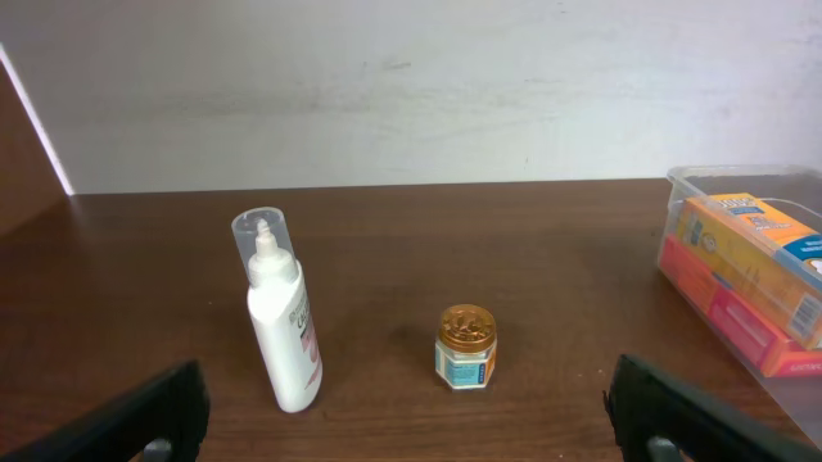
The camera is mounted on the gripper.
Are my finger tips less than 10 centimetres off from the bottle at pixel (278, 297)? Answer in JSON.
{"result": false}
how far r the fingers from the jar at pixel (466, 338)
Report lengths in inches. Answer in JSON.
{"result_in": 7.6}
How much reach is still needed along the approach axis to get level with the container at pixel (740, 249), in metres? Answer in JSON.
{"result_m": 0.203}
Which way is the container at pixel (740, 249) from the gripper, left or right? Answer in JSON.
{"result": "right"}
